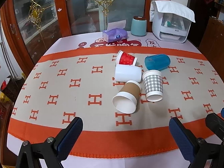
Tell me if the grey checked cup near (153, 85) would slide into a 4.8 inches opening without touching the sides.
yes
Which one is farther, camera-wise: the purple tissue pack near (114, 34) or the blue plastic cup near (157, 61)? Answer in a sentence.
Comparing how far the purple tissue pack near (114, 34) and the blue plastic cup near (157, 61) are from the camera, the farther is the purple tissue pack.
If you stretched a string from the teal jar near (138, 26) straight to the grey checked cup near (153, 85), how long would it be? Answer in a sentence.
A straight line from the teal jar near (138, 26) to the grey checked cup near (153, 85) would be 0.504 meters long.
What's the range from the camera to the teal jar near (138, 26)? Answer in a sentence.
From the lens, the teal jar near (138, 26) is about 0.600 meters away.
